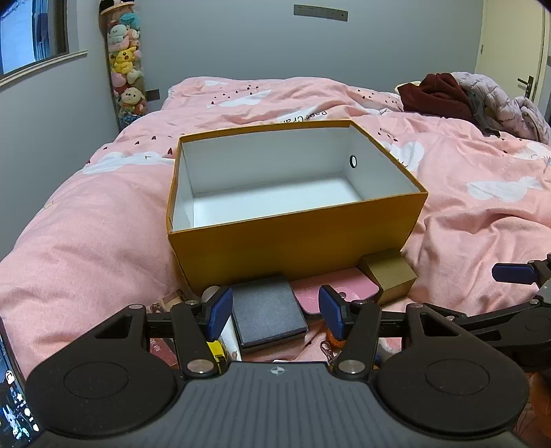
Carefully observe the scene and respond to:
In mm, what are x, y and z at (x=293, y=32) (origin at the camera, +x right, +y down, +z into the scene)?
(120, -1462, 1492)

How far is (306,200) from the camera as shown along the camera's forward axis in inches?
16.76

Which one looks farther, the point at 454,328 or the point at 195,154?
the point at 195,154

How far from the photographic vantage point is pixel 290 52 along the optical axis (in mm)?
1609

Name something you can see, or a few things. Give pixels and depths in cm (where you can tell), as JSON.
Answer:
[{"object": "pink bed", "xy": [86, 224]}, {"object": "single orange box", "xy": [296, 246], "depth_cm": 27.1}, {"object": "dark grey box", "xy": [267, 315], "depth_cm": 25.1}]

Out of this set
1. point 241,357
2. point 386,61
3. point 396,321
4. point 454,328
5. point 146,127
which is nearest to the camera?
point 454,328

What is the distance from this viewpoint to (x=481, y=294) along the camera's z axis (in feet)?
0.77

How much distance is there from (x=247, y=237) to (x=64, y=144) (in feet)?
5.37

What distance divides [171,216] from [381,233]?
24.1cm

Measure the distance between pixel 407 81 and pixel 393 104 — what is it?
1413mm

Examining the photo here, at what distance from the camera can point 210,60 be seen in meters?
1.58

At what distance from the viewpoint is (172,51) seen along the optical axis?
1.47 meters

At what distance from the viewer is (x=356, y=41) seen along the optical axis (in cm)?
154.7

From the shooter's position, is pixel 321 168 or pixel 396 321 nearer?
pixel 396 321

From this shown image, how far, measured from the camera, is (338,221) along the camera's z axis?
260 millimetres

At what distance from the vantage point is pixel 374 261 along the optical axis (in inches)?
11.87

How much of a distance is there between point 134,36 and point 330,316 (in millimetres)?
2084

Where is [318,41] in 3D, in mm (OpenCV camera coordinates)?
(314, -1427, 1550)
